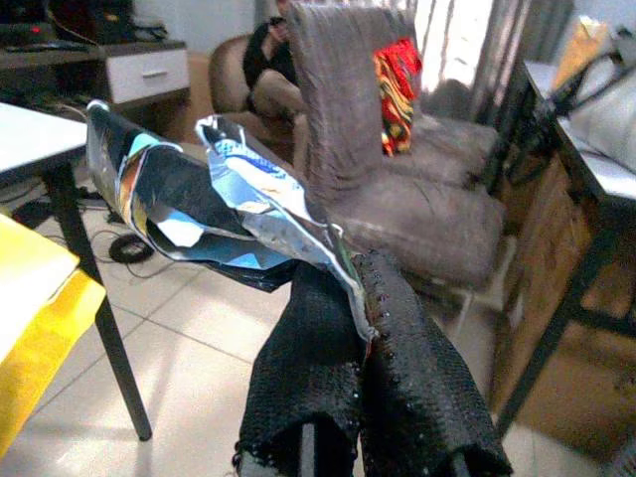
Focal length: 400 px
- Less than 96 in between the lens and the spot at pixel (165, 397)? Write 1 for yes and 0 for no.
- 1
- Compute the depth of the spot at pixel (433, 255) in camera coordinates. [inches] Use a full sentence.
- Looking through the camera, the spot at pixel (433, 255) is about 35.8 in away.
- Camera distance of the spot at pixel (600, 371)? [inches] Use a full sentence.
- By my estimate, the spot at pixel (600, 371) is 32.4 in from the camera.
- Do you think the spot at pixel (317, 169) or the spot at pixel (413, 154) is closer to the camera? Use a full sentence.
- Of the spot at pixel (317, 169) and the spot at pixel (413, 154), the shallower in depth is the spot at pixel (317, 169).
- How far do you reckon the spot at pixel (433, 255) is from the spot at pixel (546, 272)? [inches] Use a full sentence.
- A string stretched from the spot at pixel (433, 255) to the spot at pixel (546, 272) would measure 10.4 in.
